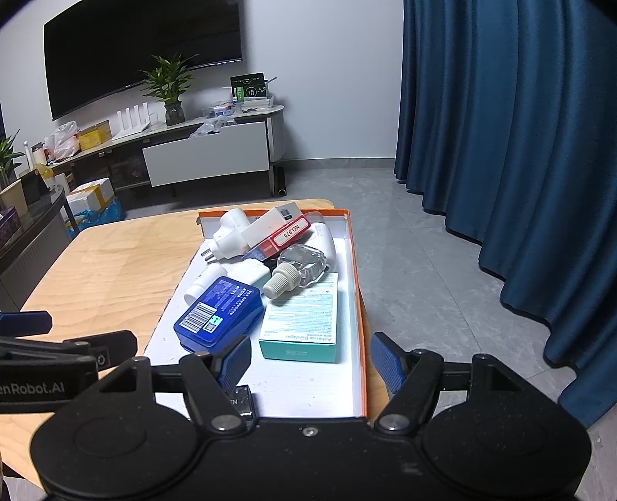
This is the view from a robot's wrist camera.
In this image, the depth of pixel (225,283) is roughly 12 inches.
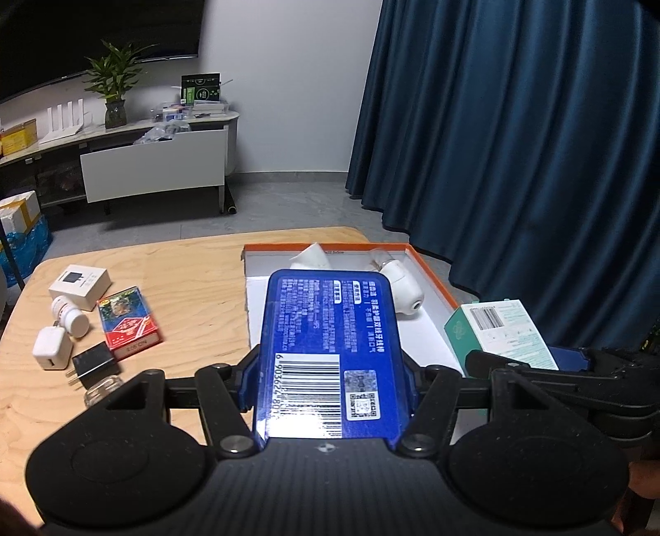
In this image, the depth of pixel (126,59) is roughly 32 inches.
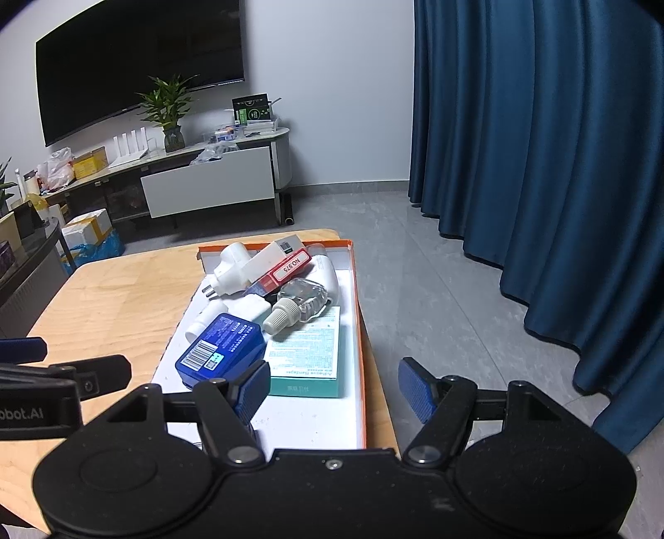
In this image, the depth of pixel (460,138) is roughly 41 inches.
